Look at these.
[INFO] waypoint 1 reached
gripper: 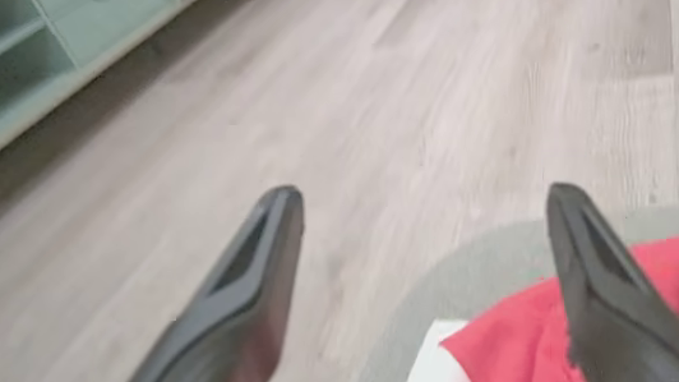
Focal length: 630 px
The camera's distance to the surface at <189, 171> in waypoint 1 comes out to 142 cm.
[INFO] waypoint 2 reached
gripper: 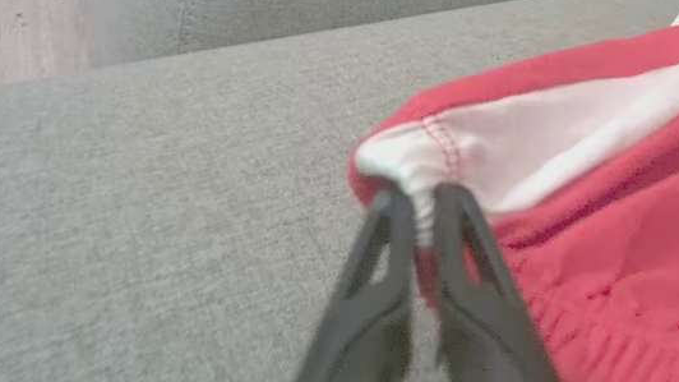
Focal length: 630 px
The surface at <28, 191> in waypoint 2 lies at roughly 18 cm from the camera.
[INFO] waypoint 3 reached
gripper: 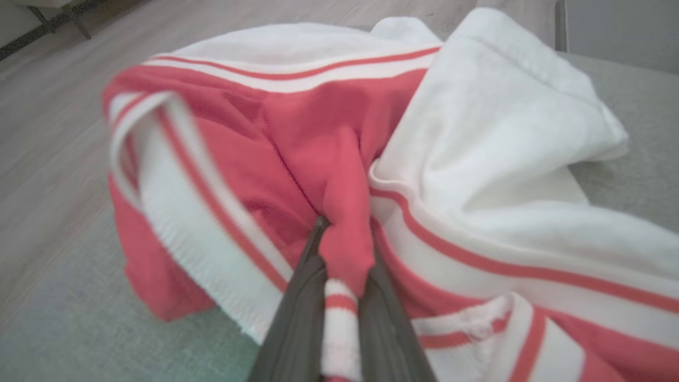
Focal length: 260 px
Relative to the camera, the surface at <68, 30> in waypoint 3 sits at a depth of 100 cm.
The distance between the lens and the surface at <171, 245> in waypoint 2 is 16 cm.
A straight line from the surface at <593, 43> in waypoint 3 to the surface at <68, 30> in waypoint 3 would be 175 cm long.
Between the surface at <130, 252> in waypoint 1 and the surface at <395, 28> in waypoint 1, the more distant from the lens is the surface at <395, 28> in waypoint 1.
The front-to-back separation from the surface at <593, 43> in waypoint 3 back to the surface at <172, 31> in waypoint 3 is 49 cm.
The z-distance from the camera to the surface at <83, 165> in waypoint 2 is 19 cm.
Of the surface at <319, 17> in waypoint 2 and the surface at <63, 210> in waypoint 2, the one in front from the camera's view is the surface at <63, 210> in waypoint 2.
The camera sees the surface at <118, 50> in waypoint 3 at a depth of 89 cm.
